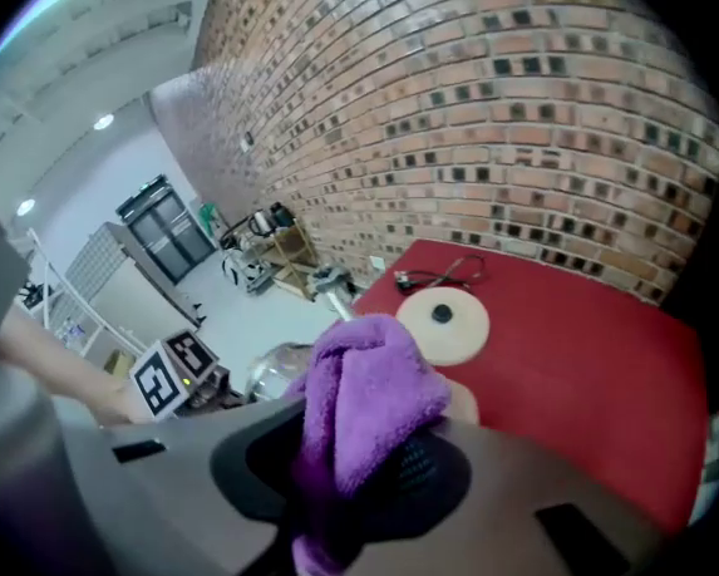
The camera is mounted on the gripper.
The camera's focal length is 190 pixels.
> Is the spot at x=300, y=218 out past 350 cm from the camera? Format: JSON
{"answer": false}
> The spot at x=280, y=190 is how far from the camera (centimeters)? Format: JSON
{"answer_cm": 130.1}
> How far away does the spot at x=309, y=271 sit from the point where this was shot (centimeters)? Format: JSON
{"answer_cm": 178.8}
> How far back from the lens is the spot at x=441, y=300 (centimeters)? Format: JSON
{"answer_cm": 33.8}
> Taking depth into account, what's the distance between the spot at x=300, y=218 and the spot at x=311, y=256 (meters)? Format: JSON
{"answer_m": 0.364}
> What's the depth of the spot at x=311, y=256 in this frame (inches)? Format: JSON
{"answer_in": 65.3}
